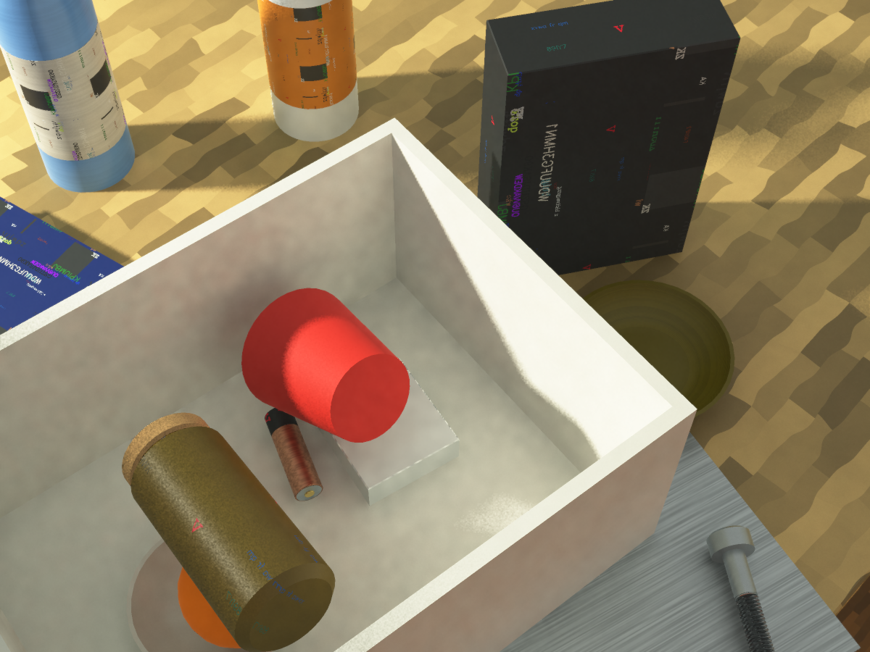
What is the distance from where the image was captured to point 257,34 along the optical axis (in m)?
1.166

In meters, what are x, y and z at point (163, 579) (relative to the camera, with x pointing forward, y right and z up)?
(0.842, -0.184, -0.172)

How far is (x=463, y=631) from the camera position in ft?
2.430

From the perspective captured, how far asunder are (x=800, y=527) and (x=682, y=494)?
8.5cm

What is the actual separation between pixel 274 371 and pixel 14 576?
23.0 centimetres

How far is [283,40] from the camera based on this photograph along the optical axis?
0.998 m

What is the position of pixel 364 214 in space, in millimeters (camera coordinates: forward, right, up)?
(910, -52, 81)

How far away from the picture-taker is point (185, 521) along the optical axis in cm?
72.1

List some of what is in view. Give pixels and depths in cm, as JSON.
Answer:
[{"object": "cup", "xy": [324, 366], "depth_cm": 80.7}, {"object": "bolt", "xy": [742, 582], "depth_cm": 83.2}]

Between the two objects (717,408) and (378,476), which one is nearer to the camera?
(378,476)

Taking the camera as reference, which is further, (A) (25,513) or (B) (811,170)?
(B) (811,170)

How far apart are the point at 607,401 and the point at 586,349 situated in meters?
0.040

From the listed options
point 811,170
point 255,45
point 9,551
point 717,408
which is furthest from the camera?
point 255,45

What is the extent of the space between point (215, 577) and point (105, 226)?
0.431m

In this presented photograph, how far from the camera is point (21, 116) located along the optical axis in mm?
1104

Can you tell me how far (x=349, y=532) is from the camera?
2.862ft

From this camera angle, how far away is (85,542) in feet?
2.845

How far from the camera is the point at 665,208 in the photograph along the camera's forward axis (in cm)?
96.6
